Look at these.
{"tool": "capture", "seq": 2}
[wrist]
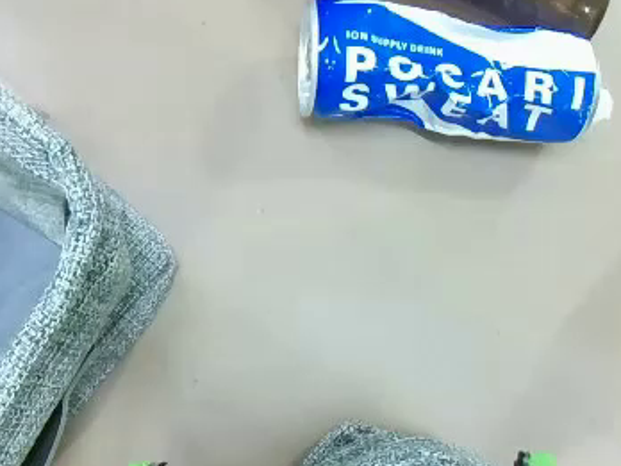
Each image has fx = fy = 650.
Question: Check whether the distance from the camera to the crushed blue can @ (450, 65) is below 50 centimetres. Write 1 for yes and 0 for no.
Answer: 1

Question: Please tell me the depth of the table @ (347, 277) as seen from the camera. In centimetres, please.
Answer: That's 27.2 centimetres.

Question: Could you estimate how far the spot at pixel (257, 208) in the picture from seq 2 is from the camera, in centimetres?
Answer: Maybe 27.5 centimetres.

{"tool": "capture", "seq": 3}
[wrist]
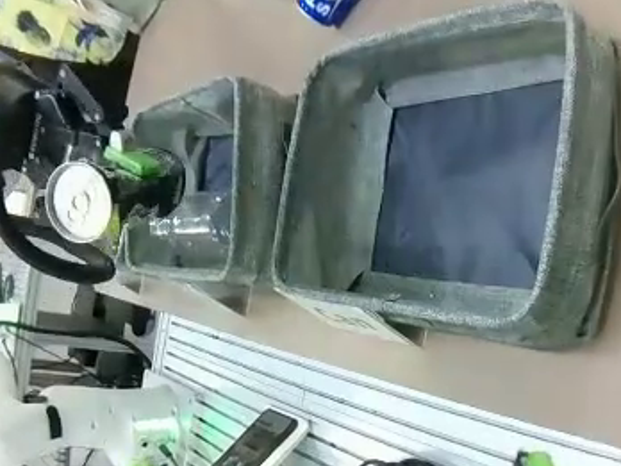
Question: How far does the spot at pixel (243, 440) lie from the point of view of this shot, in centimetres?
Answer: Depth: 86.8 centimetres.

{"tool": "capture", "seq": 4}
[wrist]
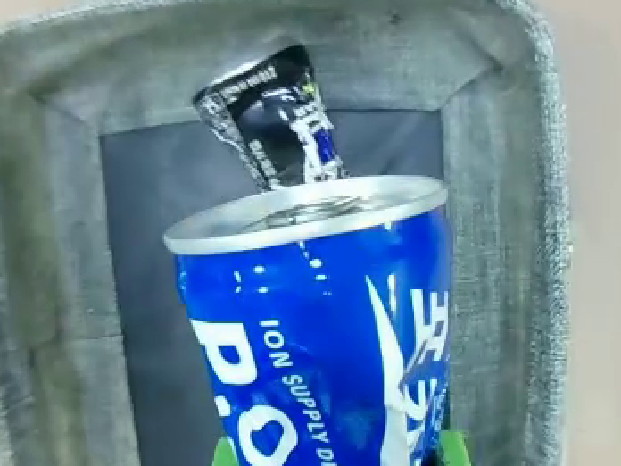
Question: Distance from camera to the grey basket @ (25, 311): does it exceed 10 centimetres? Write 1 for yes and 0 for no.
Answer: 1

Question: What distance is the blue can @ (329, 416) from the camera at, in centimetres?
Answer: Looks like 10.5 centimetres.

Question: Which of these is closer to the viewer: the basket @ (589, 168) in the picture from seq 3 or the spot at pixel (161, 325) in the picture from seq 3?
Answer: The nearer one is the basket @ (589, 168) in the picture from seq 3.

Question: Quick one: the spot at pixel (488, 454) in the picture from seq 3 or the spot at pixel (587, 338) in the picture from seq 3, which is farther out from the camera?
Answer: The more distant is the spot at pixel (488, 454) in the picture from seq 3.

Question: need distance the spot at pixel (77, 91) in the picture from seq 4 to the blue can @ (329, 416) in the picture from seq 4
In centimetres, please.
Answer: Around 22.8 centimetres.

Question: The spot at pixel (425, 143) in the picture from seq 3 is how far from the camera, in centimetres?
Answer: The depth is 56.7 centimetres.

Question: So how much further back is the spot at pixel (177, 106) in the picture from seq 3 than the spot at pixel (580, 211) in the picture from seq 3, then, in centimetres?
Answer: I'd say 41.6 centimetres.

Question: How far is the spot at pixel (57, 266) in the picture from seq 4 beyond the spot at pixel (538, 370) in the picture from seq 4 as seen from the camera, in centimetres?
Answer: My estimate is 5.9 centimetres.

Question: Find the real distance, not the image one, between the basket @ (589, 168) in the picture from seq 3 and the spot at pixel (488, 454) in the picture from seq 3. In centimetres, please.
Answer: Estimated: 35.4 centimetres.

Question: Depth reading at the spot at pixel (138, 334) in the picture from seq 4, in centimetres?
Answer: That's 30.8 centimetres.

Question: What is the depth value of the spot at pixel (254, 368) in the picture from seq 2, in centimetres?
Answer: The spot at pixel (254, 368) in the picture from seq 2 sits about 25.8 centimetres away.

